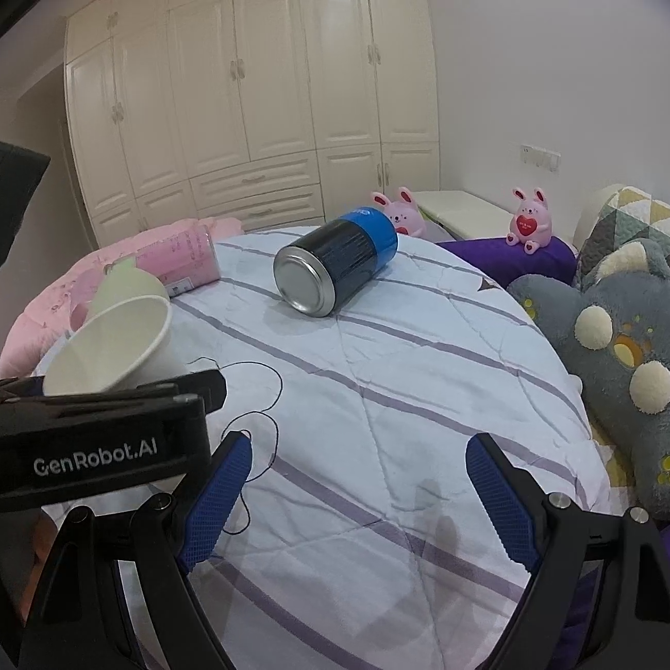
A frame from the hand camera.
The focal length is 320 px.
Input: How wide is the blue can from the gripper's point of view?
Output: 2.4 inches
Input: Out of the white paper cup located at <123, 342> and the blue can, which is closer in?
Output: The white paper cup
